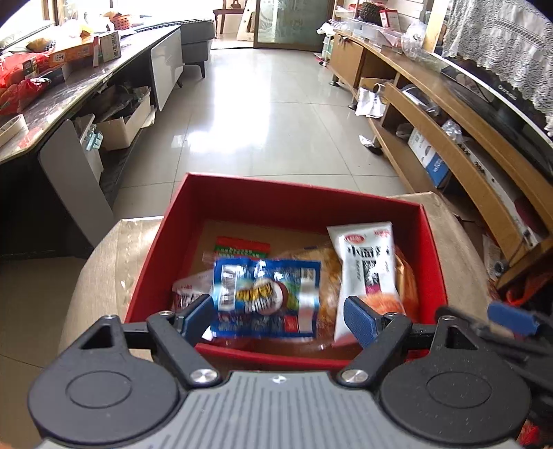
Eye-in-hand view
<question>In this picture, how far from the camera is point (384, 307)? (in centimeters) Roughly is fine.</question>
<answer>20 cm</answer>
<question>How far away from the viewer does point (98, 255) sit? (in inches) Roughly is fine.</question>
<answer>10 in</answer>
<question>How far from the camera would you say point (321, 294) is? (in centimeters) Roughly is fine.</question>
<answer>23 cm</answer>
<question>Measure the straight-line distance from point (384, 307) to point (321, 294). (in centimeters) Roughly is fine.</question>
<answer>6 cm</answer>
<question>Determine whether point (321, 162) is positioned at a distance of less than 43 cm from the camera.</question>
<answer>No</answer>
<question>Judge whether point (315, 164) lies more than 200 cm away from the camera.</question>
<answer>No</answer>
